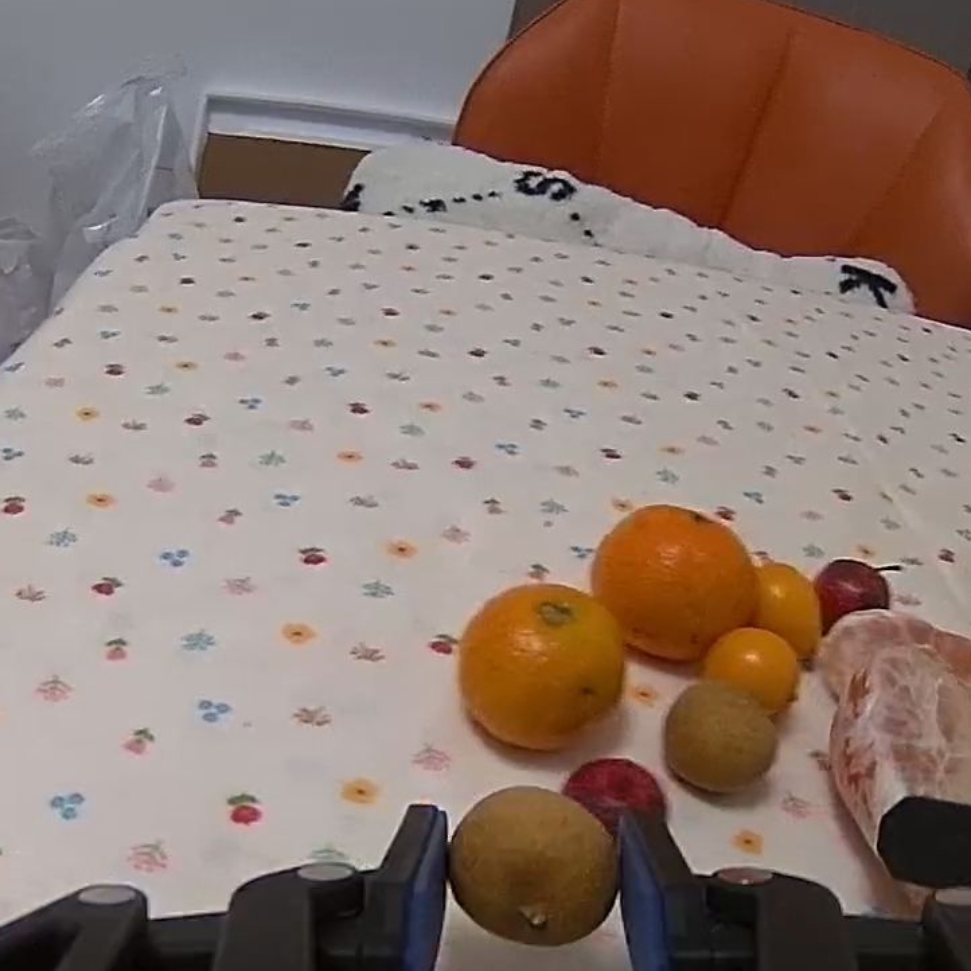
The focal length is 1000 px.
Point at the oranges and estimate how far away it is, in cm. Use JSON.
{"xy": [544, 667], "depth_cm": 21.5}
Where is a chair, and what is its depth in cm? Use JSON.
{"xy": [739, 113], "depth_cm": 82.1}
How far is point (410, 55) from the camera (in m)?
1.514
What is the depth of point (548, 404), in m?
0.370
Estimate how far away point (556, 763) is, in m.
0.231
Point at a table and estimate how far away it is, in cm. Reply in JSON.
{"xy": [227, 530], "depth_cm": 27.1}
